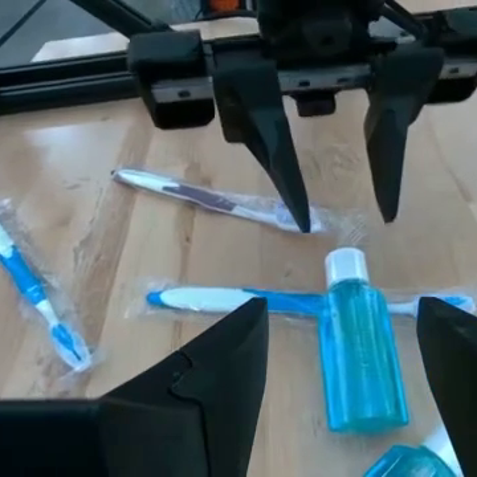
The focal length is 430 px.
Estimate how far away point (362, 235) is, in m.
0.276
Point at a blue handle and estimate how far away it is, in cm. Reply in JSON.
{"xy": [29, 285], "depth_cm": 26.3}
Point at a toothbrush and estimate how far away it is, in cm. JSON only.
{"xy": [70, 349], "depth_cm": 22.2}
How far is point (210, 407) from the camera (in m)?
0.060
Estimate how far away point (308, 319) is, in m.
0.236
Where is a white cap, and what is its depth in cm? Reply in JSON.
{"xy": [345, 259], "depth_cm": 23.0}
